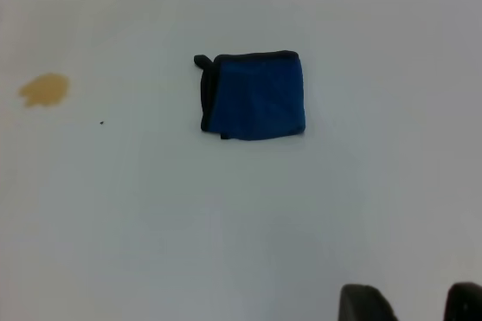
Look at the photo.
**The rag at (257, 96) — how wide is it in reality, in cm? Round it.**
11 cm

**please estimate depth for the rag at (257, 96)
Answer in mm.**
587 mm

